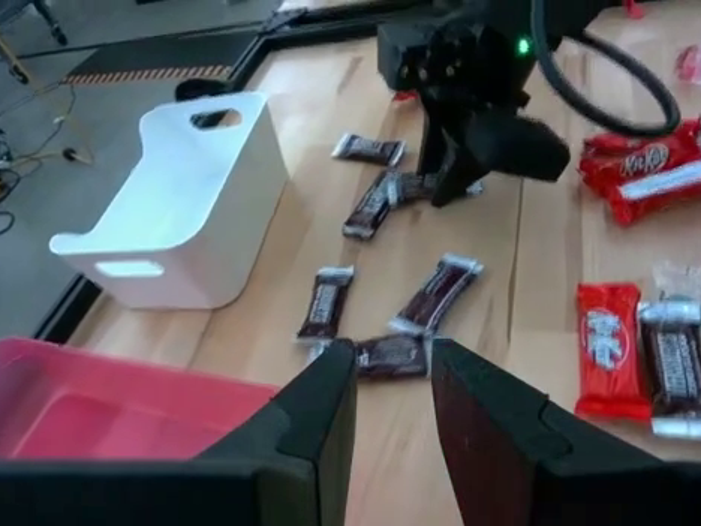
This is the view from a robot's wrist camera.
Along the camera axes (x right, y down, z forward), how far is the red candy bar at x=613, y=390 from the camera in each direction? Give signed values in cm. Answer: (14.3, 6.3, 26.2)
